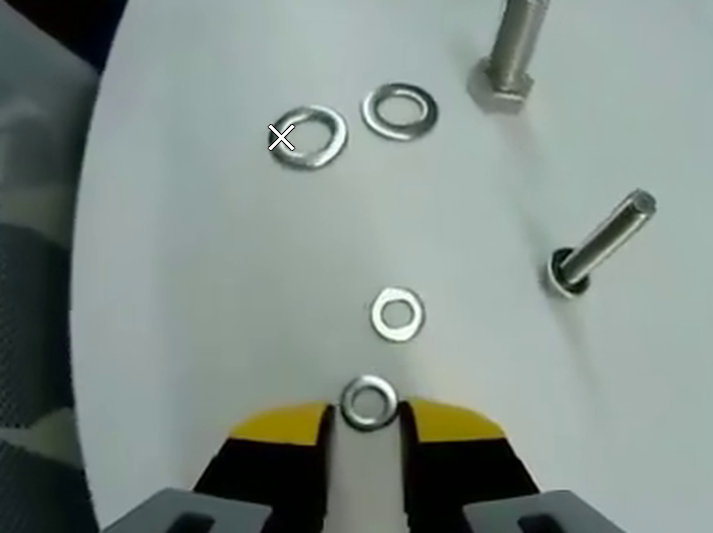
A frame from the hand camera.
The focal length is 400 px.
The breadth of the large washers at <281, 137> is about 4 centimeters.
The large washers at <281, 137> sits 18 centimeters from the camera.
